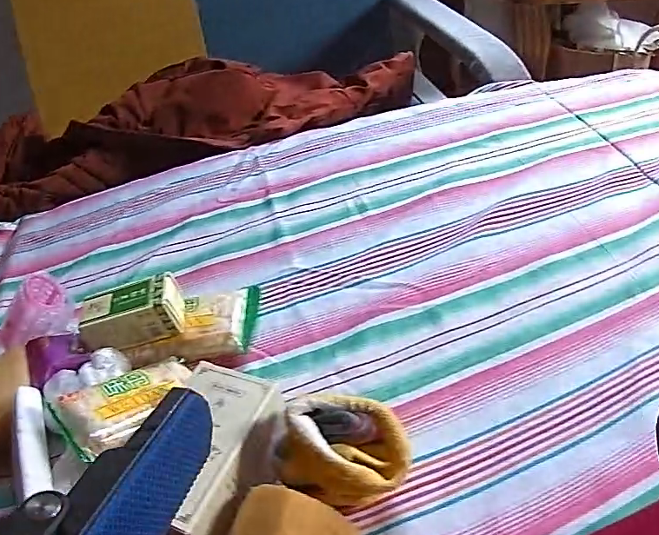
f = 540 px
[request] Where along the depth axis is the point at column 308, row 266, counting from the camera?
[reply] 16.3 inches
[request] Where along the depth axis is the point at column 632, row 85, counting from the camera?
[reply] 21.6 inches
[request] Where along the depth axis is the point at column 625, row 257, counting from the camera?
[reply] 14.0 inches
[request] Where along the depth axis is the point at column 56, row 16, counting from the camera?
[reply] 34.1 inches
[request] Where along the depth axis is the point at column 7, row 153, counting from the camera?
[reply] 25.8 inches
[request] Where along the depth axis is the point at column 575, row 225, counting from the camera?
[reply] 15.4 inches
